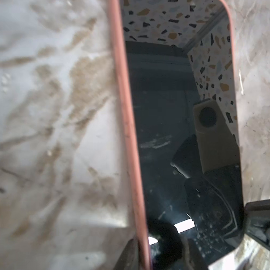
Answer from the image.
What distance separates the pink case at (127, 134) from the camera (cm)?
9 centimetres
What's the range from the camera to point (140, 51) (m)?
0.10 metres
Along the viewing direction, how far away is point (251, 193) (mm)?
141 millimetres
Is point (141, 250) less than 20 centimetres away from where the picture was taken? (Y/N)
Y
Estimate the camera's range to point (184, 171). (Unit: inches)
4 inches
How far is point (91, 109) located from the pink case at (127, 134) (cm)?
2 centimetres
